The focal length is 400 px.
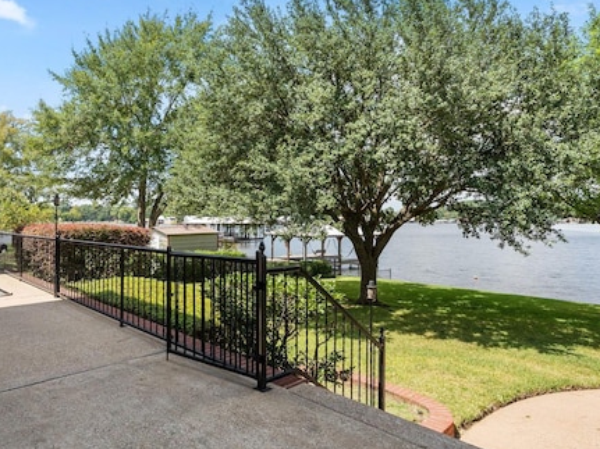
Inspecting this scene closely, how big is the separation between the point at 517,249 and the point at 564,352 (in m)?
2.49

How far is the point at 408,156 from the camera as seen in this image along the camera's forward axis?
28.2ft

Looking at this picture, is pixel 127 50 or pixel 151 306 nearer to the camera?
pixel 151 306

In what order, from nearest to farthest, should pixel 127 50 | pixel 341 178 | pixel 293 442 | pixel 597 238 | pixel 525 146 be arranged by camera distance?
pixel 293 442
pixel 525 146
pixel 341 178
pixel 127 50
pixel 597 238

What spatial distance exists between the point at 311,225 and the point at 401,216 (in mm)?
3659

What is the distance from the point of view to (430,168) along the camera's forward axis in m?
8.83

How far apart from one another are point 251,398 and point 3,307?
15.0ft

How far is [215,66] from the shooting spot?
9.92 metres

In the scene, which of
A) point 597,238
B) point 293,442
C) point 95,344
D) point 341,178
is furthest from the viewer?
point 597,238

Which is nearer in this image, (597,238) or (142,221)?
(142,221)

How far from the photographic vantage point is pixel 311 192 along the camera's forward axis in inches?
351

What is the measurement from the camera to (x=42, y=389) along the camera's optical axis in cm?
276

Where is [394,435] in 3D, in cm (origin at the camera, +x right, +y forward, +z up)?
(52, 245, -121)

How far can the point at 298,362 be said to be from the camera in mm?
4740

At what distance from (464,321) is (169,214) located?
10.7 meters

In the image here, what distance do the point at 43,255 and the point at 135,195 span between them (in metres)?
11.7

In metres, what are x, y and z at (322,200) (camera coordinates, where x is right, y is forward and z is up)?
(0.41, 8.51, 0.50)

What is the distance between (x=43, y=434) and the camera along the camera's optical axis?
2.17 meters

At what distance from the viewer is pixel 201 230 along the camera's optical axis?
1964cm

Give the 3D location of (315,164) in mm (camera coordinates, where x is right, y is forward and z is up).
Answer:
(275, 8607, 1267)

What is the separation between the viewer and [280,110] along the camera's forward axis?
372 inches

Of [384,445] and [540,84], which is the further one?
[540,84]

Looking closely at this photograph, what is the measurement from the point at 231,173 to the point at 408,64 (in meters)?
4.56
